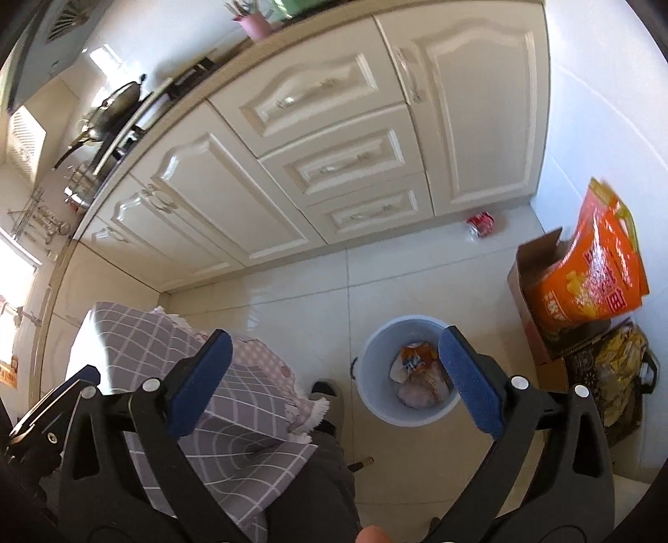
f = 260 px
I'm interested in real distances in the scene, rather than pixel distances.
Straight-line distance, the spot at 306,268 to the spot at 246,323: 36.6 cm.
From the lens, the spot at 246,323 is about 107.5 cm away.
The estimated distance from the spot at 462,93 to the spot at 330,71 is 30.5 cm.
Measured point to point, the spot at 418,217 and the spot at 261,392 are 72.5 cm apart.
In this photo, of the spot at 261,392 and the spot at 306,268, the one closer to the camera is the spot at 261,392.
